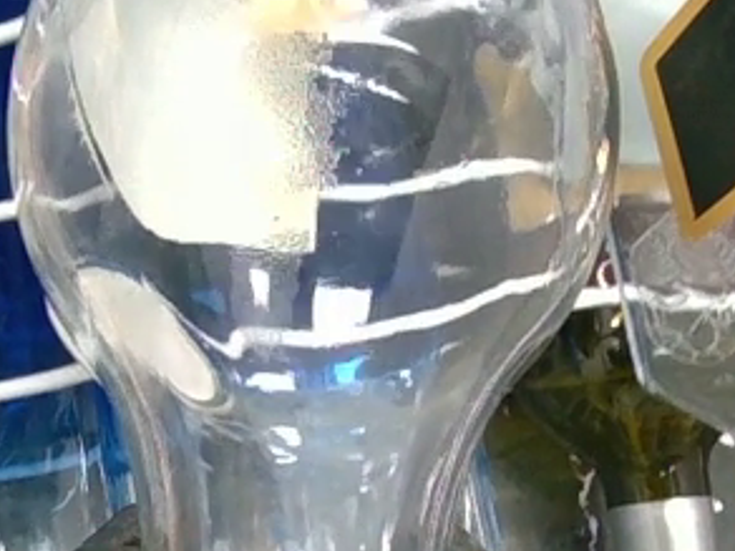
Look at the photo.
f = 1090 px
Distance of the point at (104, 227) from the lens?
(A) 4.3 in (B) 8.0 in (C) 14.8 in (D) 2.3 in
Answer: A
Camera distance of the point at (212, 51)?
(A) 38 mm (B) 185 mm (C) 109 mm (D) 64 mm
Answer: C
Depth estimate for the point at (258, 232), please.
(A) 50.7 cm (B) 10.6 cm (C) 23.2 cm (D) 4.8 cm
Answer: B
